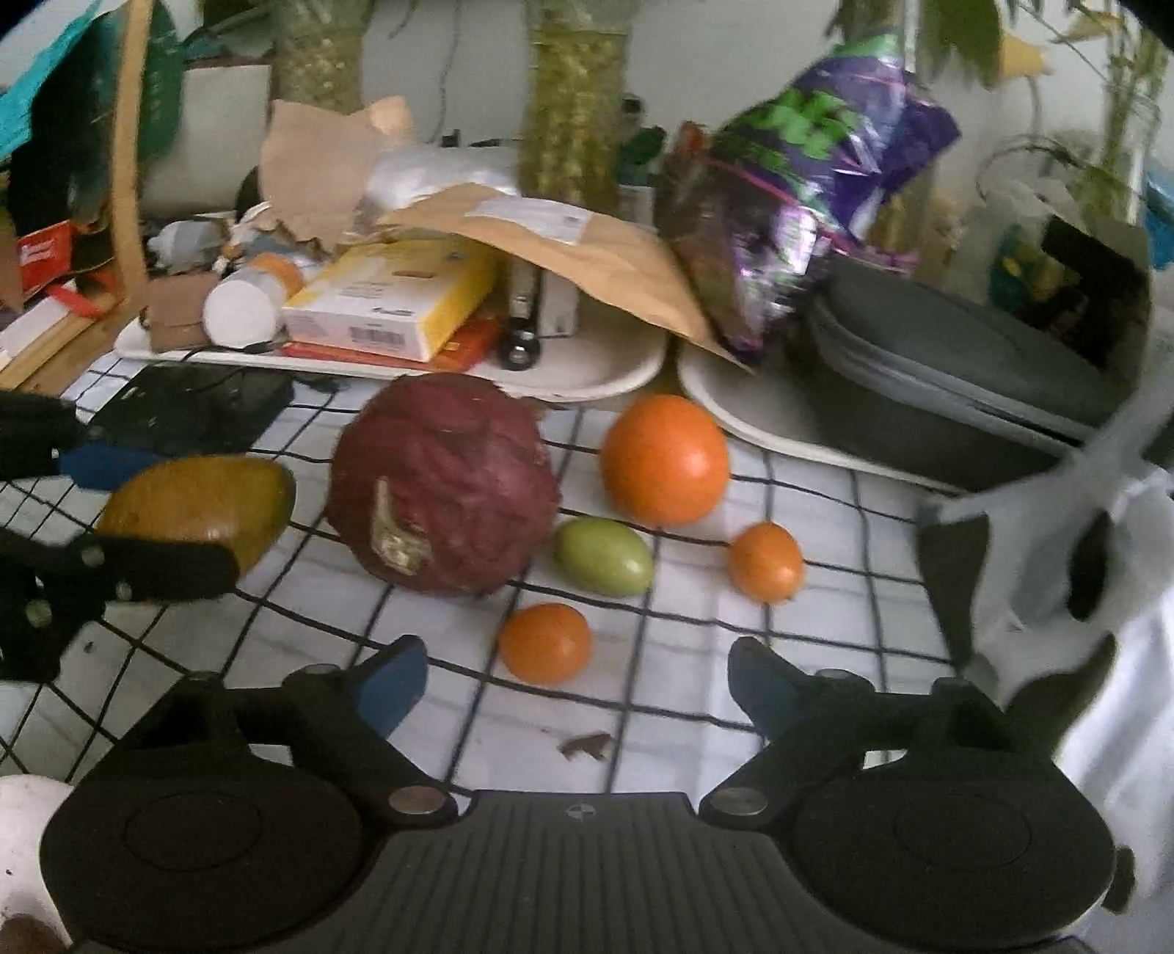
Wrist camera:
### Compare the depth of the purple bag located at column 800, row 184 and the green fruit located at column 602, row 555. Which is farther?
The purple bag sits farther back.

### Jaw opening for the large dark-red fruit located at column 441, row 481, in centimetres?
Around 7.4 centimetres, I'd say.

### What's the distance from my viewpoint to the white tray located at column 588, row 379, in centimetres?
About 28.6 centimetres.

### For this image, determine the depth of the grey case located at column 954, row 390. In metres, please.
Estimated at 0.189 metres.

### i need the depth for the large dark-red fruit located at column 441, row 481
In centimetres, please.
It's about 15.0 centimetres away.

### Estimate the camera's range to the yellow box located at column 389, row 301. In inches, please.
Roughly 11.2 inches from the viewpoint.

